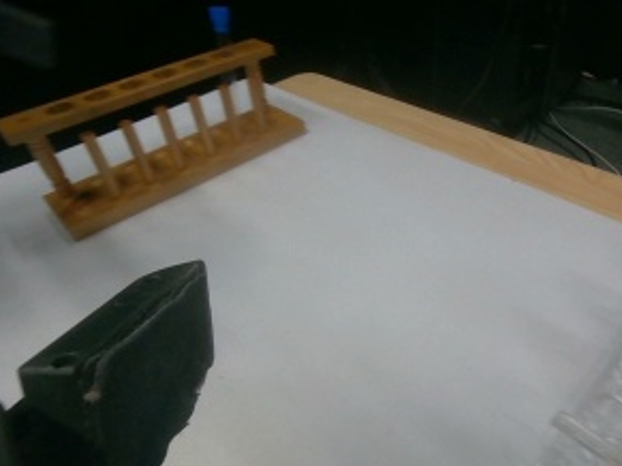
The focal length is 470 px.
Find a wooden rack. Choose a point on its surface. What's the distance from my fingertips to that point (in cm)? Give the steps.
Where the fingertips would meet: pixel (412, 283), depth: about 11.2 cm
Wooden rack: pixel (101, 199), depth: about 39.6 cm
Forward = object depth - fingertip depth = 39.6 - 11.2 = 28.4 cm
Right of the fingertips: about -24.4 cm
Down from the fingertips: about -5.4 cm
Distance = sqrt(forward^2 + right^2 + down^2) = sqrt(28.4^2 + (-24.4)^2 + (-5.4)^2) = 37.8 cm
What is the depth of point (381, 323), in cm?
29.6
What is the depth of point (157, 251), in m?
0.362
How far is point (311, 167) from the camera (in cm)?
44.4
